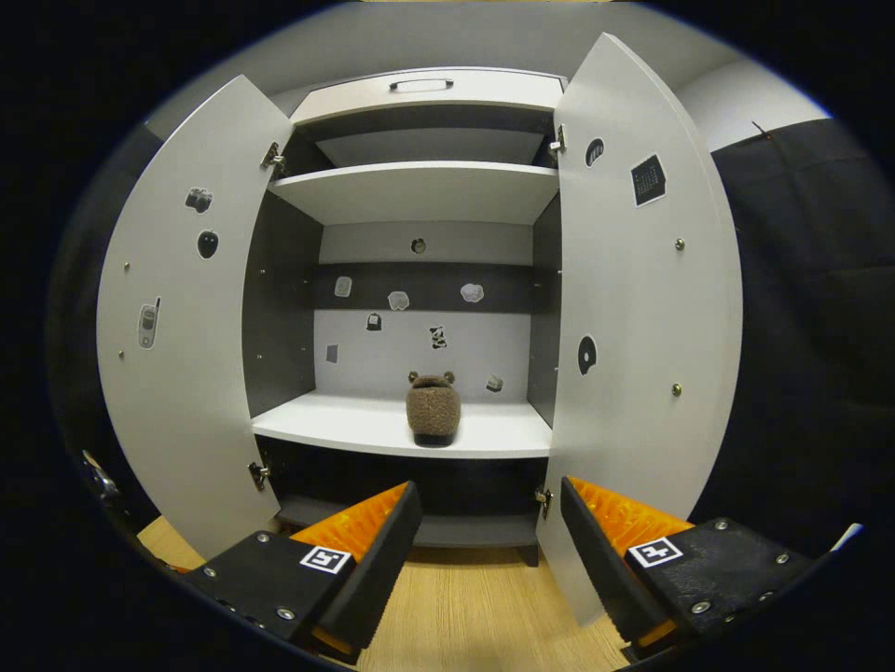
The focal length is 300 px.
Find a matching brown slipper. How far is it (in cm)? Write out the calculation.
Position in the image: (433, 411)
Edge pixels: (405, 410), (460, 408)
Size in pixels = √((460 - 405)² + (410 - 408)²) = 55 px
Physical size ≈ 7.7 cm
Depth = focal length · physical size / size in pixels = 300 · 7.7 / 55 = 42.0 cm
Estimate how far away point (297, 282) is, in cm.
54.7
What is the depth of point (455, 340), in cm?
67.2
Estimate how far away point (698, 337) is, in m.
0.147
